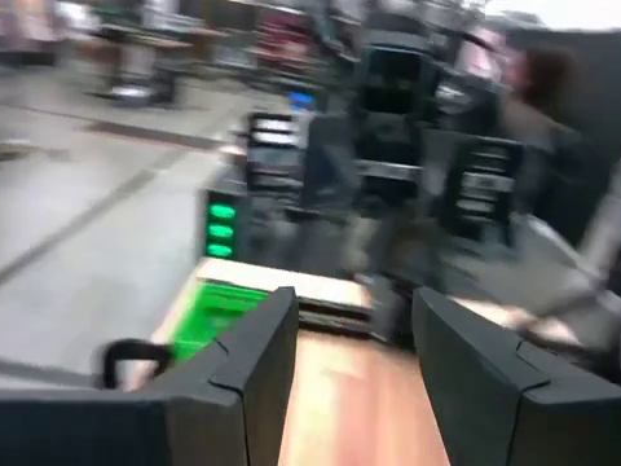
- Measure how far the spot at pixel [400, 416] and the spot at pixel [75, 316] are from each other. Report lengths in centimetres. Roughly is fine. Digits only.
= 181
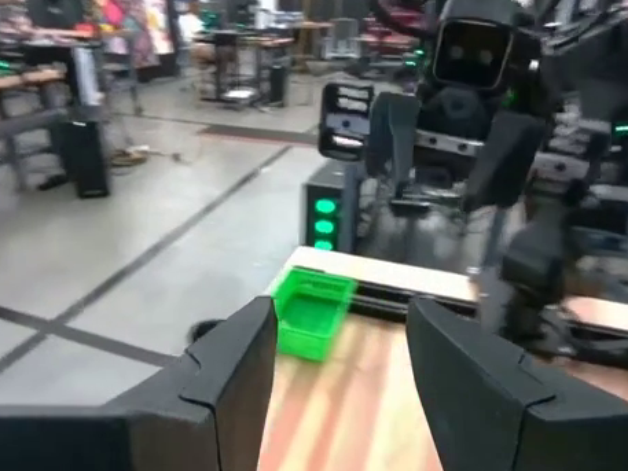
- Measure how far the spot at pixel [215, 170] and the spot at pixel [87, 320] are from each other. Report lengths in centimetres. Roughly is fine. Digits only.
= 214
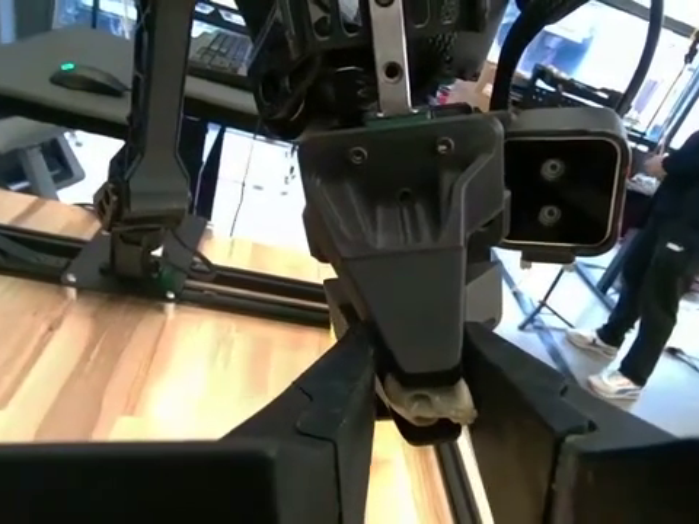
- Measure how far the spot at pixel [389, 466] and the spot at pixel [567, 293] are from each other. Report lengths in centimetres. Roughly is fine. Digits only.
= 282
